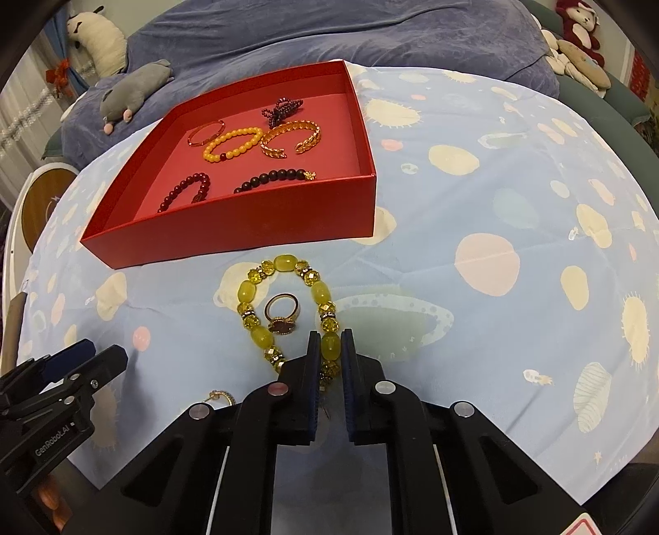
Q1. More than 10 inches between the camera and the red box at pixel x=255, y=214? Yes or no?
A1. No

Q2. distance from camera to the surface at x=244, y=235? A rough figure will do. Say it as you would aloud.
A2. Six inches

